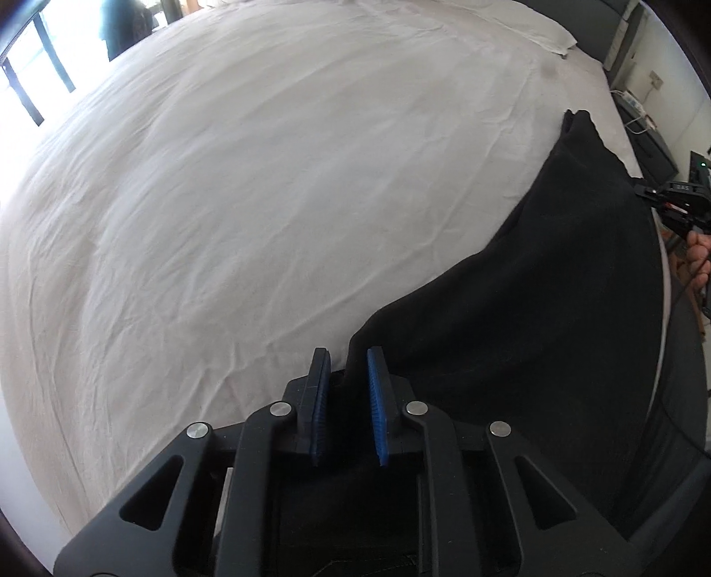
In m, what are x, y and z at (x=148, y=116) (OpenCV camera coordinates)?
(-0.233, -0.195, 0.202)

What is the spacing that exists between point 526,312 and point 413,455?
0.107 meters

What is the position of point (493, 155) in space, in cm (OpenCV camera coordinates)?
(11.0, -10.0, 17.2)

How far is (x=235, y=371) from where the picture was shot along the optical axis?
12.2 cm

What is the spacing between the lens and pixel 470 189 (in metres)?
0.155

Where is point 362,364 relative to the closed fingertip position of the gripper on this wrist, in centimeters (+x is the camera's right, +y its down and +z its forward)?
(0.6, 0.1, -1.1)

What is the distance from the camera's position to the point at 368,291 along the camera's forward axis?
13.3 cm

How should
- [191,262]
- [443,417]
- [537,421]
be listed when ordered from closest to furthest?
[443,417] < [537,421] < [191,262]

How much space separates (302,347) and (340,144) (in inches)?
5.24

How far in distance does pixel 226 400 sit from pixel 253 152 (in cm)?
15.8

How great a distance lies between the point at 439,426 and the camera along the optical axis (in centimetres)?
6.7

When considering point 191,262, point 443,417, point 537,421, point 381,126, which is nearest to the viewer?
point 443,417

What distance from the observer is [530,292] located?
12.8 cm

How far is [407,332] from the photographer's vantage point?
12.6 centimetres

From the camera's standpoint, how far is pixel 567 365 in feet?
0.363

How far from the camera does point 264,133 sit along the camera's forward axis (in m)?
0.174

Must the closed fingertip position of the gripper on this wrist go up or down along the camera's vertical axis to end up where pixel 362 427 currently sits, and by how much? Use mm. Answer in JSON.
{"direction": "down", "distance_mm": 29}

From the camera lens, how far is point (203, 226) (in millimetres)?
145

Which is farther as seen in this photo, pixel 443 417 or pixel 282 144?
pixel 282 144

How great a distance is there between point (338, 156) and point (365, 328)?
0.363 feet

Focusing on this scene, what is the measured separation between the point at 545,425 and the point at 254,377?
0.503ft

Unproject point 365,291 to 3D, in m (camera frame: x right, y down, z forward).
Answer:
(0.008, 0.003, 0.133)

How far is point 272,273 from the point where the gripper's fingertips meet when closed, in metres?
0.057

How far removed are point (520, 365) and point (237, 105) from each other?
0.951 ft

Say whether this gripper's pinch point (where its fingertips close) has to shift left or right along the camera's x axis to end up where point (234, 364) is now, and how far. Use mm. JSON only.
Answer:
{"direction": "left", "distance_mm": 57}

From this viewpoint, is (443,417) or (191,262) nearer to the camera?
(443,417)

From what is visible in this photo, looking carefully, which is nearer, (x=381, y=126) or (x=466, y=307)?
(x=466, y=307)
